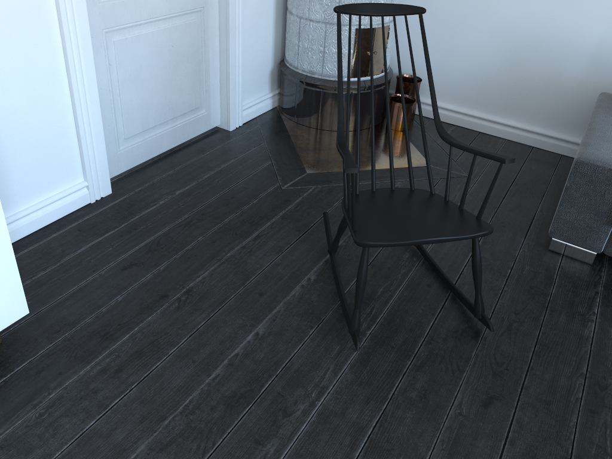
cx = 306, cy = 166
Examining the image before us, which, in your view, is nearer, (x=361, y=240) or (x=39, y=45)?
(x=361, y=240)

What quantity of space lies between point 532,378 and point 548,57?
2071 mm

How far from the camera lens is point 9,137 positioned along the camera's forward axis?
2.09 m

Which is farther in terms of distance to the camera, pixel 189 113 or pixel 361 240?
pixel 189 113

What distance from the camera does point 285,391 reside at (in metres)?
1.67

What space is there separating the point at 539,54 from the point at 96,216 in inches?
105

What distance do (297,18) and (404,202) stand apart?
1634mm

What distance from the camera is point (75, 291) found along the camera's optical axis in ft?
6.55

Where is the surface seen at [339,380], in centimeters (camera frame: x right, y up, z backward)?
(11, -70, -172)

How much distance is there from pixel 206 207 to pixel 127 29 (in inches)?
36.4

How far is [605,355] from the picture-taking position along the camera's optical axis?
6.20 feet

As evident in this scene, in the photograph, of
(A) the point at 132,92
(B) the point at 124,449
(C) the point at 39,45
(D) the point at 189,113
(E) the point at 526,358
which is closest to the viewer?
(B) the point at 124,449

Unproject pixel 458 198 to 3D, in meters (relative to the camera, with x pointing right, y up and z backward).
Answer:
(0.80, -0.17, -2.78)

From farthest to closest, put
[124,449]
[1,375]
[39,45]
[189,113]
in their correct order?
[189,113]
[39,45]
[1,375]
[124,449]

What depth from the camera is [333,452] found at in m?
1.51

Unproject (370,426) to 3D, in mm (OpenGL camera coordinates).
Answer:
(195, -782, -1585)

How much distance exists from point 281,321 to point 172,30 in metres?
1.62

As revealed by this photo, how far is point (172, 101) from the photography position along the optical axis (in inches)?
114

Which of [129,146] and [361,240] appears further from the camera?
[129,146]

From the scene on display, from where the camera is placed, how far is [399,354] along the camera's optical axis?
72.2 inches

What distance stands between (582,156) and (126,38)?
2106mm

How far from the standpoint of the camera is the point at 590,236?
228 centimetres

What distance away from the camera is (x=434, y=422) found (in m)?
1.61
